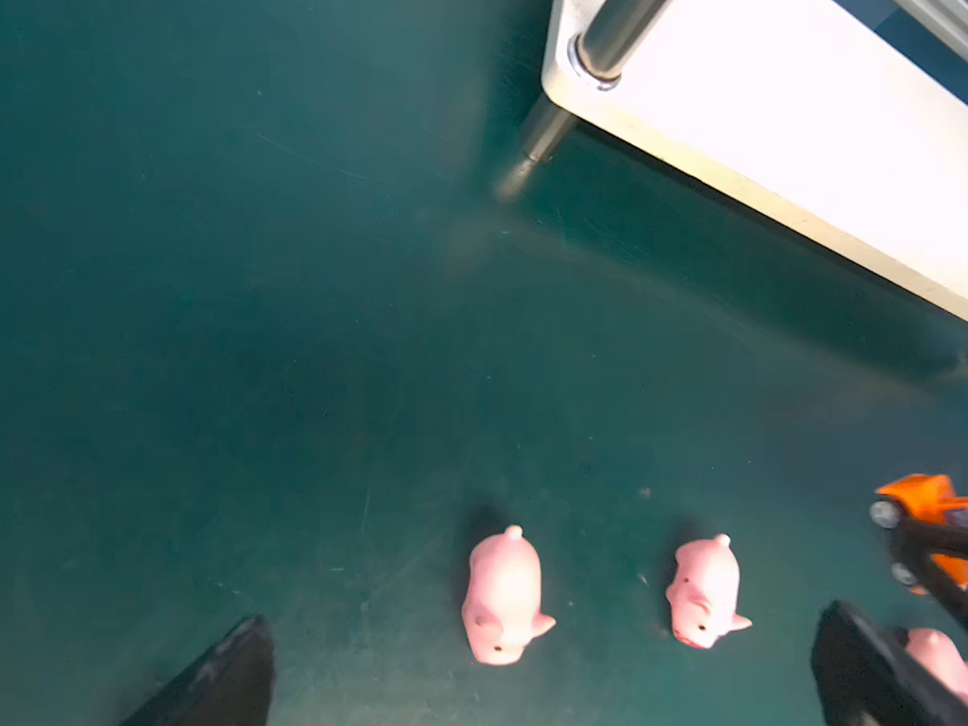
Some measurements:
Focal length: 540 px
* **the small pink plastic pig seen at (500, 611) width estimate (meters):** 0.032
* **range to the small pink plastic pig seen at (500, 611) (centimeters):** 20.9
